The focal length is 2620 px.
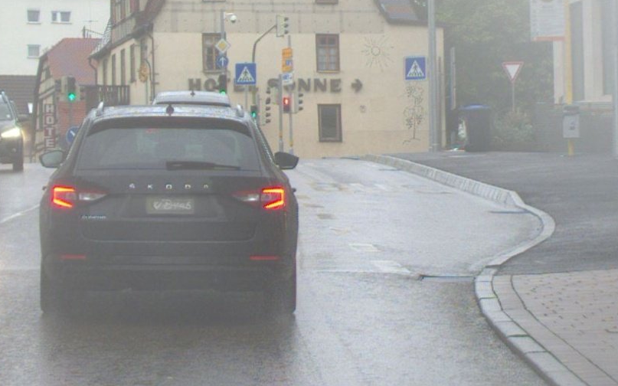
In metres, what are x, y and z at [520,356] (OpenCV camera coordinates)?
(1.25, 0.96, 15.55)

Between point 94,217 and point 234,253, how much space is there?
936mm

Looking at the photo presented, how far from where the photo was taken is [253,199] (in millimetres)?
17090

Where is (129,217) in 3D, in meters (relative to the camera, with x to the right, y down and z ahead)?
(-1.17, 0.15, 17.06)

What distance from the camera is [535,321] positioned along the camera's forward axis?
17.4 m

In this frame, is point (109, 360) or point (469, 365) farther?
point (109, 360)

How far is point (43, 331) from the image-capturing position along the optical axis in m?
16.8

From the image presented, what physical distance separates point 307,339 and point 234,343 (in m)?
0.86

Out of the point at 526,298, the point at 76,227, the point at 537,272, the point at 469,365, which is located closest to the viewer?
the point at 469,365

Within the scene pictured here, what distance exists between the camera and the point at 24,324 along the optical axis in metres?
17.2

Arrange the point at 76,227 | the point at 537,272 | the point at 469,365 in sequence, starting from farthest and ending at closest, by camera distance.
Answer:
the point at 537,272
the point at 76,227
the point at 469,365

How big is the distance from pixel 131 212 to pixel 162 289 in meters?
0.55

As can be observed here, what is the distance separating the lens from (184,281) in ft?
55.9

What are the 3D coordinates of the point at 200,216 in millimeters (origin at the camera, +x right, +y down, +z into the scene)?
(-706, 152, 17008)

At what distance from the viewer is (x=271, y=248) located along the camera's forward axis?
56.1 feet

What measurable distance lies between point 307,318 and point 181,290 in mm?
873

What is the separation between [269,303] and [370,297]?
286 cm

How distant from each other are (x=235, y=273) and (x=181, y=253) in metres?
0.38

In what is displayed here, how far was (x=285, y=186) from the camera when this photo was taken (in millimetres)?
16967

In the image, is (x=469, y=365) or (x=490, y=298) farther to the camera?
(x=490, y=298)

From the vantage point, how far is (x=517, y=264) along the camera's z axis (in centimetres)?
2391

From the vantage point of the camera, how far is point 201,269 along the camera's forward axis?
1698cm

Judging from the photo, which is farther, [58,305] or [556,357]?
[58,305]
